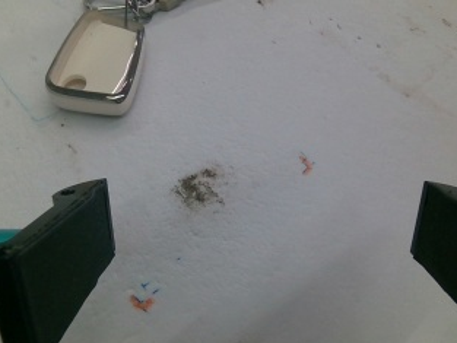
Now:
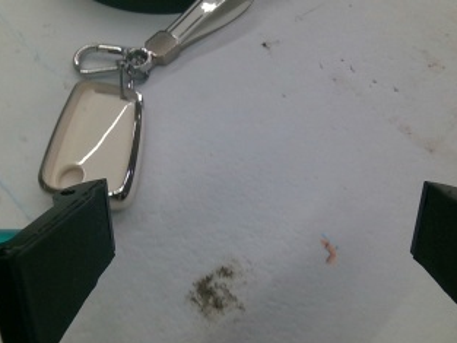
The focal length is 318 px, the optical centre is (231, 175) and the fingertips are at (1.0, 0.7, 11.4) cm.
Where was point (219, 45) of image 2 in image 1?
[218, 0]
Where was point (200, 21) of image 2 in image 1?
out of view
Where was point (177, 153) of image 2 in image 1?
[172, 79]
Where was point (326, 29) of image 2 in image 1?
out of view
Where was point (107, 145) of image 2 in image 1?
[109, 62]
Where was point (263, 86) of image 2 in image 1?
[255, 34]
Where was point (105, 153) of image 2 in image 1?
[107, 69]
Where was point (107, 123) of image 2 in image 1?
[110, 46]
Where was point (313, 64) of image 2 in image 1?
[303, 20]
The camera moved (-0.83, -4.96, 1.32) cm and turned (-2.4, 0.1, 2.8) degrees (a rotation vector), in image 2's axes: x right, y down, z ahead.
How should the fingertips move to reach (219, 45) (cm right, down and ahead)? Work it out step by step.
Same point in image 1: (218, 0)
Lens distortion: small
Without the rotation = (218, 0) rotated by (2.4, -0.1, -2.8) degrees = (208, -17)
Disparity in y = -17 - 45 = -62 px
Pixels from centre = -17 - 175 = -192 px
Depth = (focal length * move down - pixels from centre * move ahead) / disparity = (318 * (-4.96) - (-192) * 1.32) / (-62) = (-1577.28 - (-253.44)) / (-62) = -1323.84 / (-62) = 21.4 cm
Right of the camera = (x - centre x) * depth / focal length = (219 - 231) * 21.4 / 318 = -0.8 cm
Down from the camera = (y - centre y) * depth / focal length = (45 - 175) * 21.4 / 318 = -8.7 cm
From the fingertips = (right, down, depth) - fingertips = (-0.8, -8.7, 21.4) - (1.0, 0.7, 11.4) = (-1.8, -9.4, 10.0) cm
Between the fingers? no
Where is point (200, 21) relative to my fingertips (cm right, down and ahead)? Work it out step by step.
Same point in image 1: out of view, so can't triangulate
Estimated depth ≈ 20.6 cm
Right of the camera = (x - centre x) * depth / focal length = (200 - 231) * 20.6 / 318 = -2.0 cm
Down from the camera = (y - centre y) * depth / focal length = (21 - 175) * 20.6 / 318 = -10.0 cm
From the fingertips = (right, down, depth) - fingertips = (-2.0, -10.0, 20.6) - (1.0, 0.7, 11.4) = (-3.0, -10.7, 9.2) cm
Between the fingers? no
